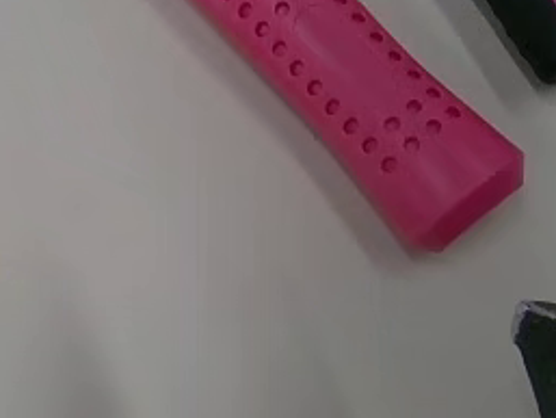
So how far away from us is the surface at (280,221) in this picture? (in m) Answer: 0.153 m
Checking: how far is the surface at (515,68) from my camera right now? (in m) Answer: 0.161 m
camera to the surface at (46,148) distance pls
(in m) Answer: 0.154 m
